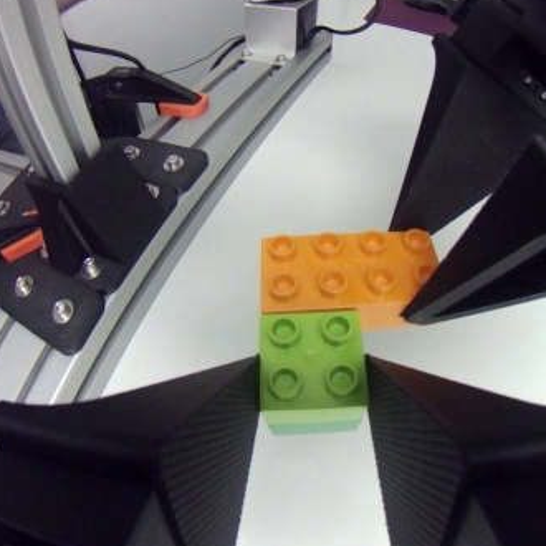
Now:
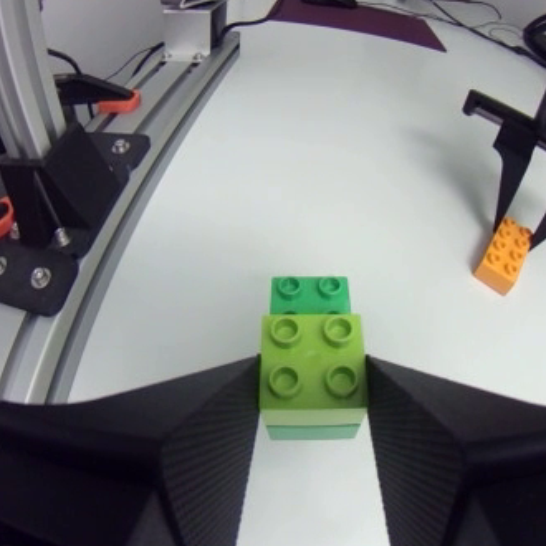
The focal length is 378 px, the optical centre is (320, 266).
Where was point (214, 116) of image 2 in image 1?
[292, 129]
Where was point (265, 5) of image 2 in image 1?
[362, 7]
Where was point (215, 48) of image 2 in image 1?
[302, 50]
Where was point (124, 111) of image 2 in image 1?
[188, 117]
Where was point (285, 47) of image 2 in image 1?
[382, 53]
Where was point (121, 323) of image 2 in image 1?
[150, 364]
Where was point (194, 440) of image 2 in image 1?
on the gripper
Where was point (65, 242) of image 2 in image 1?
[94, 274]
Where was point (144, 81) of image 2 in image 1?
[218, 82]
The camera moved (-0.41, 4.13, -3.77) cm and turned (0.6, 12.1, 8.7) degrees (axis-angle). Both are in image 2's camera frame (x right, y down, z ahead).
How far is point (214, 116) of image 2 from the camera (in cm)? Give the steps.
Same point in image 1: (292, 129)
Lens distortion: too large to triangulate
Estimated depth ≈ 35.7 cm
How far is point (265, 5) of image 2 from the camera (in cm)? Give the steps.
Same point in image 1: (362, 7)
Lens distortion: too large to triangulate
Estimated depth ≈ 64.6 cm
